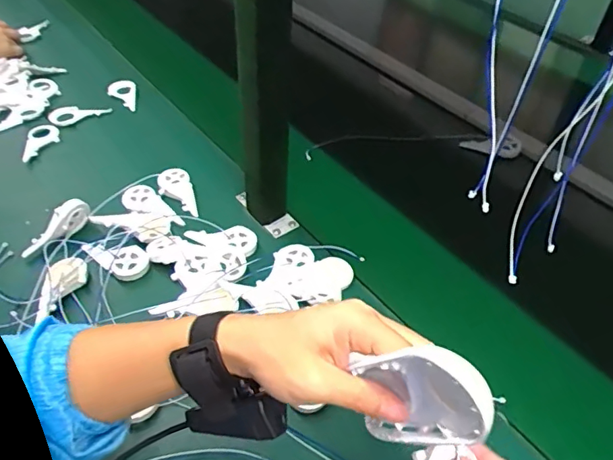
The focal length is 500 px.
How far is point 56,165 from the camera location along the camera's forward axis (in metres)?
0.758

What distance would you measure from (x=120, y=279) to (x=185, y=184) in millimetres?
181

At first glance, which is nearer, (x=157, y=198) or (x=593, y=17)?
(x=157, y=198)

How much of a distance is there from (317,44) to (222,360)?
0.887 meters

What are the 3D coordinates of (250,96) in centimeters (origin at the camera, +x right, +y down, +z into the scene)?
(-6.5, -15.3, 57.7)

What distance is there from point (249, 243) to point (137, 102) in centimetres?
39.8

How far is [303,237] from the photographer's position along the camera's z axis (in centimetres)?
66.8

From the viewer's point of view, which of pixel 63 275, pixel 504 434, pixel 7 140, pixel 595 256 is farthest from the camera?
pixel 595 256

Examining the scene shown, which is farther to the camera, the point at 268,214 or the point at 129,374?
the point at 268,214

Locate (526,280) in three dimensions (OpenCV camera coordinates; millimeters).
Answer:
(461, 105, 1052)

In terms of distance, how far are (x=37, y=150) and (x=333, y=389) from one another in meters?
0.676

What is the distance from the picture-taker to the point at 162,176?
0.710m

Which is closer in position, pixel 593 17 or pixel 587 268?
pixel 587 268

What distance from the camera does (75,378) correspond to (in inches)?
13.50

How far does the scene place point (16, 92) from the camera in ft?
2.790

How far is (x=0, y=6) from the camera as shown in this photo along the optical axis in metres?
1.192

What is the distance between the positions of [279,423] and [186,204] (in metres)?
0.429

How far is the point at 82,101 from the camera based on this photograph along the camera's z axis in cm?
85.9

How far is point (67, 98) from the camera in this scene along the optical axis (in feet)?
2.828

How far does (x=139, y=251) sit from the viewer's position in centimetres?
61.2

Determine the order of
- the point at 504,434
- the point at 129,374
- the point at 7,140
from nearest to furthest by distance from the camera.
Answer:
the point at 129,374 < the point at 504,434 < the point at 7,140

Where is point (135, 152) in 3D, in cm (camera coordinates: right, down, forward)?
(-27.5, -12.4, 80.5)

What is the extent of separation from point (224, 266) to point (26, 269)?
0.241 m
